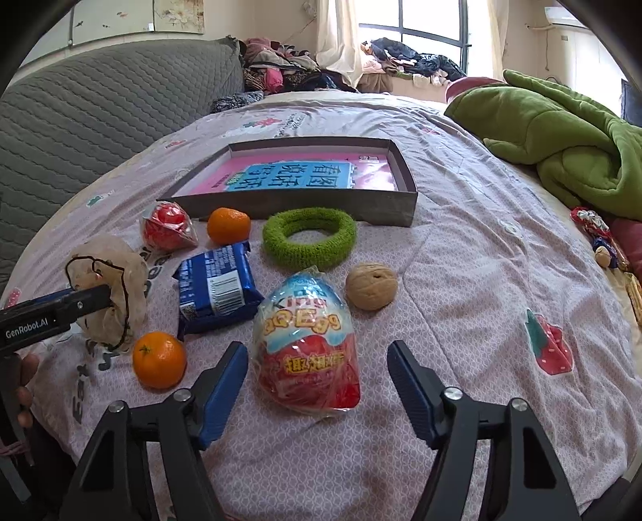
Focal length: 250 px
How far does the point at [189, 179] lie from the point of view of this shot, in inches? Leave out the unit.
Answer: 11.9
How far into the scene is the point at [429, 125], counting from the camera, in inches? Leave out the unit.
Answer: 21.7
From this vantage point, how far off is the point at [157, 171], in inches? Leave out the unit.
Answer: 16.0
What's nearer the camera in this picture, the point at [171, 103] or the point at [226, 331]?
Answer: point at [226, 331]
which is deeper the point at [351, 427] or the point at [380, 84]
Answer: point at [380, 84]
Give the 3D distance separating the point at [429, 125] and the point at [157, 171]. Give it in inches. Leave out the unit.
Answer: 28.0
